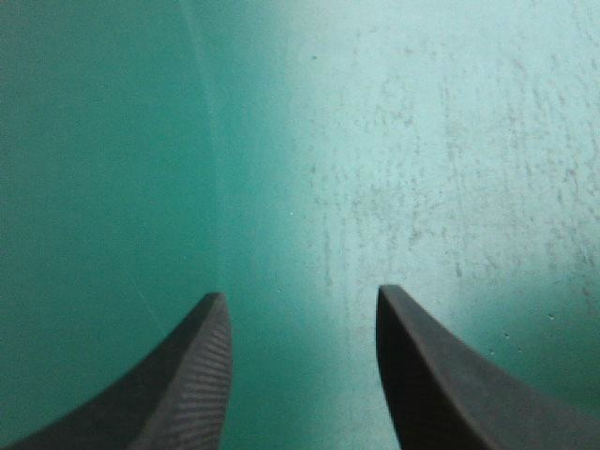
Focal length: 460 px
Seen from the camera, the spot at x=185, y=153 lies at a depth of 31.4 cm.
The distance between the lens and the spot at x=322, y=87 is 32.4 cm.
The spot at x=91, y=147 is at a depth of 31.6 cm.
